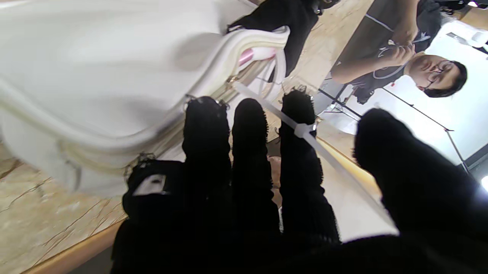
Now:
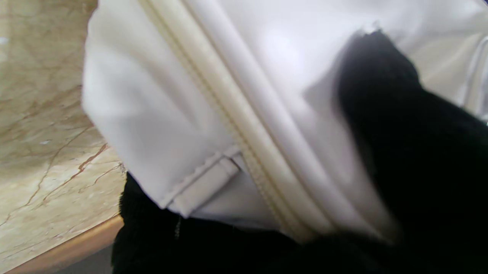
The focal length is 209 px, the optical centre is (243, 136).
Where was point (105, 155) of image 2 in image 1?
[19, 172]
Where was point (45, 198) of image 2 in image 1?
out of view
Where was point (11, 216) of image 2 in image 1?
out of view
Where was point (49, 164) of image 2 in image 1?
out of view
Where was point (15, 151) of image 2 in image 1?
out of view
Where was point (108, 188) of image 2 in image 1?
[26, 216]
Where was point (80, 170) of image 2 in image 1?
out of view
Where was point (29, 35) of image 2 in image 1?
out of view
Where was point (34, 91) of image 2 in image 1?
out of view
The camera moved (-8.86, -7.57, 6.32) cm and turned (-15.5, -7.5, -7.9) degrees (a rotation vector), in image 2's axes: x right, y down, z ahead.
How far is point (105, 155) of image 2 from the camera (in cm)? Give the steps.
Match in image 1: (19, 172)
Lens distortion: too large to triangulate
Depth by eye ≈ 19.4 cm
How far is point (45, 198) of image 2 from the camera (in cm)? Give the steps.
Match in image 1: out of view, so can't triangulate
Depth by eye ≈ 19.2 cm
